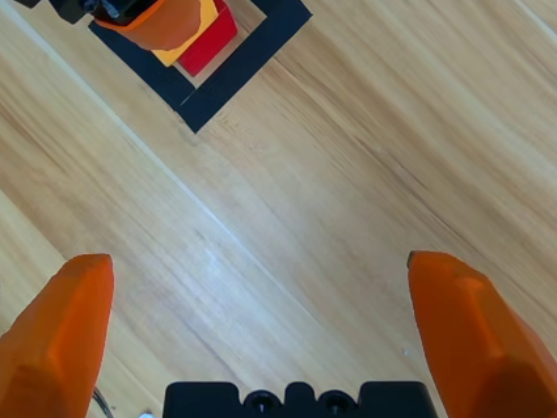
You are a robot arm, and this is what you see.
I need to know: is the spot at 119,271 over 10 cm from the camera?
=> Yep
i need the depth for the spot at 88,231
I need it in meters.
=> 0.329 m
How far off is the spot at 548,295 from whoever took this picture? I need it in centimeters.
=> 31.0 cm
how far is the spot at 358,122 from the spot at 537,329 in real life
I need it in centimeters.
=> 16.3 cm
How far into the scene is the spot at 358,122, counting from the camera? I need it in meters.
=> 0.321 m
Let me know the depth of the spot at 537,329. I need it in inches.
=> 12.2 in
